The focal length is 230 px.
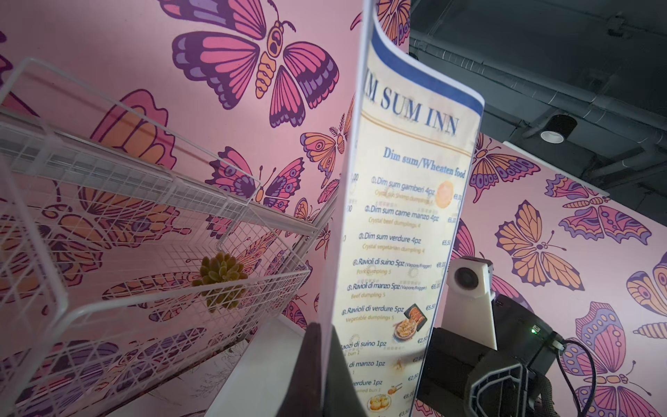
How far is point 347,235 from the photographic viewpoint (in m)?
0.111

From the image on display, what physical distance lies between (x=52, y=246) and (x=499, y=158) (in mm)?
922

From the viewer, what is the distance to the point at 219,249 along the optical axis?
1.500 ft

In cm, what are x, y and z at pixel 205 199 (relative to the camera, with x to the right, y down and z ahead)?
(-15.2, -0.6, 30.6)

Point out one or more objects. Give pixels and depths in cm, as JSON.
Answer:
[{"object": "lamp", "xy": [552, 134], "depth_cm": 177.8}, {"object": "menu", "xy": [400, 224], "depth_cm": 12.8}]

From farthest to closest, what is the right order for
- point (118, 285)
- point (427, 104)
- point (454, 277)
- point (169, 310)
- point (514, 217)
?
point (514, 217), point (169, 310), point (118, 285), point (454, 277), point (427, 104)

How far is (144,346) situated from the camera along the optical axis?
0.436m

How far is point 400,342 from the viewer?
0.154 meters

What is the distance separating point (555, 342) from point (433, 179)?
0.301m

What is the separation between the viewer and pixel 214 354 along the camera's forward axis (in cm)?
63.5

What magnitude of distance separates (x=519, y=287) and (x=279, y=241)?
642 mm

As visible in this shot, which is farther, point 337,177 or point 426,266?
point 337,177

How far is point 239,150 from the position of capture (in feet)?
1.211

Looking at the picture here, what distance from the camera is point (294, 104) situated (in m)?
0.412

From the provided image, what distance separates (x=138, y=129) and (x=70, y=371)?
0.355m

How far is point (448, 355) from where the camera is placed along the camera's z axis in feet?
0.770

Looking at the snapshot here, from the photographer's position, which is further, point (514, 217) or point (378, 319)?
point (514, 217)

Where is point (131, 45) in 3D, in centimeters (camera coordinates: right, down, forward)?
(-16.8, -13.1, 20.5)
